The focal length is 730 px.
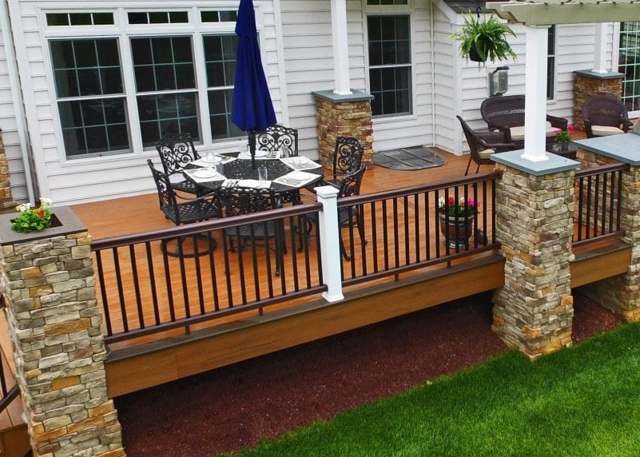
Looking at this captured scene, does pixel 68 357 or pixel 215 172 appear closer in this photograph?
pixel 68 357

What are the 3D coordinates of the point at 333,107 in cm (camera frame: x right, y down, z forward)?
(20, -167, 996)

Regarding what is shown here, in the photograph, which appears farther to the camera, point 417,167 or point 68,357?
point 417,167

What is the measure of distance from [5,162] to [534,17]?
5503mm

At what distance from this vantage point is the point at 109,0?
341 inches

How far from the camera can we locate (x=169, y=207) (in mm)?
7103

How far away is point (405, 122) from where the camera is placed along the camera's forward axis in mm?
11159

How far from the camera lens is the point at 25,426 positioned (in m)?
5.69

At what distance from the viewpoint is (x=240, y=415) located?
20.9 ft

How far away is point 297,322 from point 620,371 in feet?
10.4

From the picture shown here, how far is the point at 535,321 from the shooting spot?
22.5 ft

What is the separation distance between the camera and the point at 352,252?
625cm

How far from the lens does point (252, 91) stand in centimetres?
701

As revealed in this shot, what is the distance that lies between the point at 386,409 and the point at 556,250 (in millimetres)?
2171

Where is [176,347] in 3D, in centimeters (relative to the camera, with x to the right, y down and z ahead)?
(-108, 90, 579)

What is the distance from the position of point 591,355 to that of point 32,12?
7026 mm

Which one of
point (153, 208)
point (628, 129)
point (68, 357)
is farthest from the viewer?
point (628, 129)

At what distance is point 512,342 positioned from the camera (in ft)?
23.6

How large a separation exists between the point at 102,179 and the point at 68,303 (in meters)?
4.25

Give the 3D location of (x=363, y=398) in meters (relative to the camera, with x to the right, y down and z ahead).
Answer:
(0.40, 1.50, 6.53)

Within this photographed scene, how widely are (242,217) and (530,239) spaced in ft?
8.79

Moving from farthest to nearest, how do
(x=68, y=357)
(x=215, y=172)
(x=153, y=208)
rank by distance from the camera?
(x=153, y=208)
(x=215, y=172)
(x=68, y=357)

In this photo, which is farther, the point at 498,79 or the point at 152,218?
the point at 498,79
